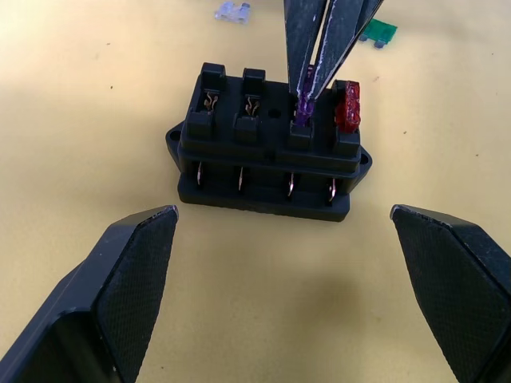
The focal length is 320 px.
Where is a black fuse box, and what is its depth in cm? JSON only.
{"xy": [242, 155], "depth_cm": 11.1}
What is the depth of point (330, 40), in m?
0.086
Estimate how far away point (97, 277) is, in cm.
6.1
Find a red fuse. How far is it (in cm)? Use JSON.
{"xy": [348, 108], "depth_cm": 10.8}
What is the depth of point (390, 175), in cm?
13.5
